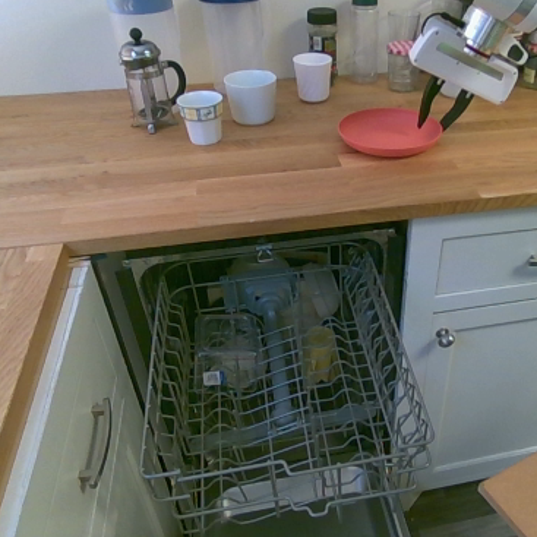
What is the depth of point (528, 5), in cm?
84.6
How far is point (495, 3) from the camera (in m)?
0.851
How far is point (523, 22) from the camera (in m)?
0.873
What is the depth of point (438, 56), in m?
0.992
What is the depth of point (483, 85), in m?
1.034
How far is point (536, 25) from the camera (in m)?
0.873
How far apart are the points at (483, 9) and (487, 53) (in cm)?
12.6
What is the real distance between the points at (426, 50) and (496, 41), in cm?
11.7
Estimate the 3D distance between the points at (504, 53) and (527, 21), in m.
0.118
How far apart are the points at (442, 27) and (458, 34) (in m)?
0.032
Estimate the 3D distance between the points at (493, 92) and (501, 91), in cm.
1.4
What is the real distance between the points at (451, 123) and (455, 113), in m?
0.020
